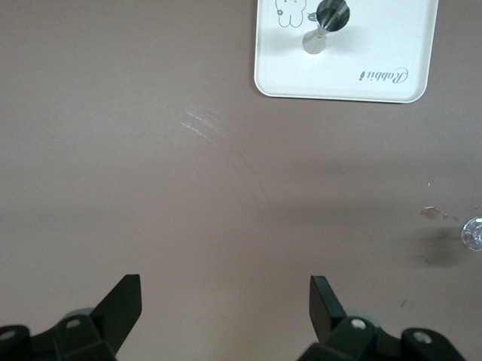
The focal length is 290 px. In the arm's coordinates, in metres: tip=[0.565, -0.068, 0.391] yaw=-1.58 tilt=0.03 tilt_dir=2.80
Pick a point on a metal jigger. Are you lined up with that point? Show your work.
Metal jigger: pixel (332, 11)
Where the gripper would land: (240, 192)
Gap right in the picture ≈ 0.136 m
Gap up in the picture ≈ 0.270 m
Picture right, in the arm's axes = (cos(yaw), sin(yaw)) = (cos(-1.58), sin(-1.58)) = (-0.009, -1.000)
Picture up, in the arm's axes = (-sin(yaw), cos(yaw)) = (1.000, -0.009)
Move = gap right × picture right + gap up × picture up = 0.136 × (-0.009, -1.000) + 0.270 × (1.000, -0.009) = (0.269, -0.138) m
Target = tip + move = (0.565, -0.068) + (0.269, -0.138) = (0.834, -0.206) m
Length of the move = √(0.269² + (-0.138)²) = 0.302 m
Lined up (within 0.02 m)? 0.302 ≥ 0.02, so no
